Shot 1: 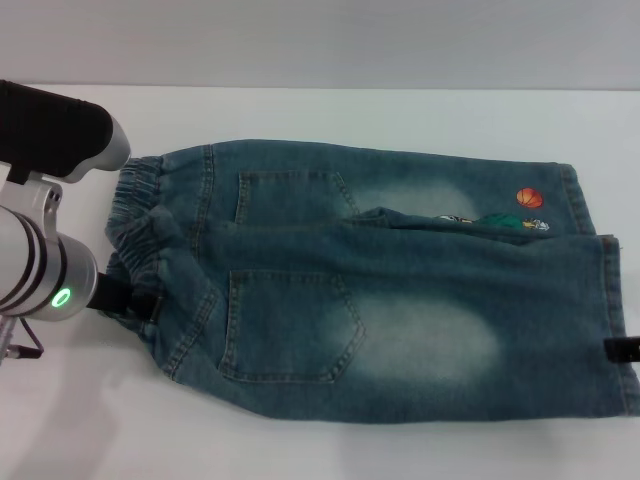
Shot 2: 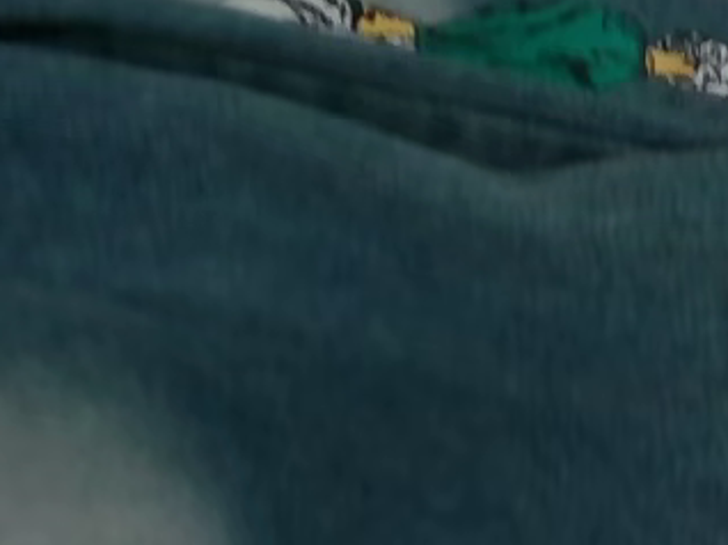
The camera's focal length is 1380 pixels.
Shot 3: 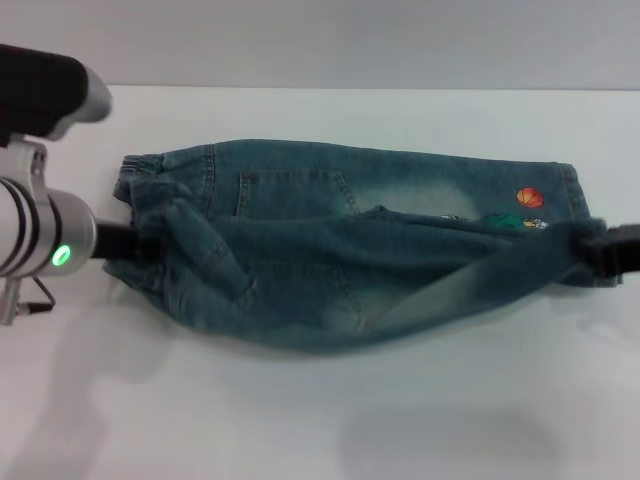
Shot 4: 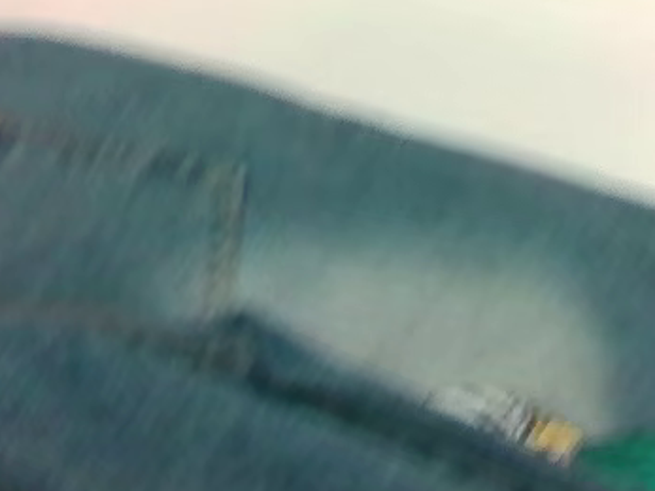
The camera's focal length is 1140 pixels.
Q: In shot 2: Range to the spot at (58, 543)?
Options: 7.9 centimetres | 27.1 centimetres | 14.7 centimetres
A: 27.1 centimetres
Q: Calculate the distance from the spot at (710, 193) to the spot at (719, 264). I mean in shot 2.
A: 1.3 centimetres.
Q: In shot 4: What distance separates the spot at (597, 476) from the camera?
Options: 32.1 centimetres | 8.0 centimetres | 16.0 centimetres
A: 32.1 centimetres
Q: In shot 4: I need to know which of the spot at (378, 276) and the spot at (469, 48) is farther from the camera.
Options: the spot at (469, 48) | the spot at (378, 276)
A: the spot at (469, 48)
